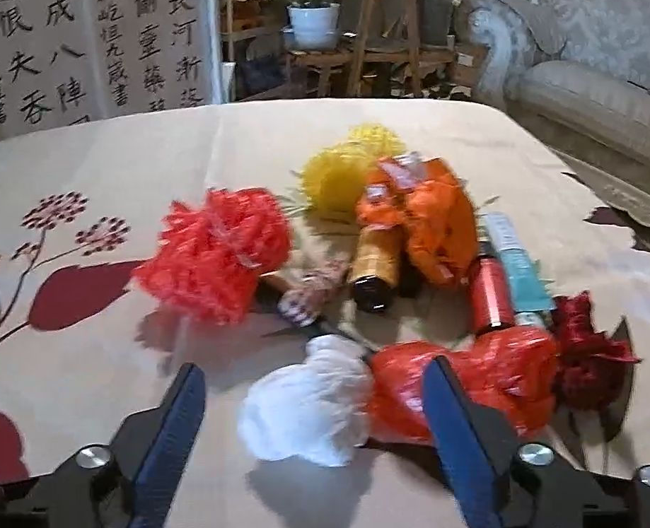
### Please estimate how far the red pompom at column 216, row 261 lies from the red bag at column 477, row 382. A rough figure will do.
approx 5 inches

### Is the distance from the camera to the red bag at column 477, row 382 smaller than the distance from the camera to the red pompom at column 216, row 261? Write 1 for yes and 0 for no.
1

### Which is the more distant of the white wad at column 308, row 410 and point column 438, row 225?
Point column 438, row 225 is farther.

### The white wad at column 308, row 410 from point column 606, row 216, distance? A rough figure will do.
12 inches or so.

### Using depth, how far is point column 591, row 233 from point column 420, row 415? A rough figure will do.
9 inches or so.

### For my depth test, please say which of point column 489, row 292 and point column 606, row 216 is the farther object.
Point column 606, row 216 is deeper.

### From where this photo was taken, how far away is point column 440, row 50? A rough figure will do.
Its depth is about 50 inches.

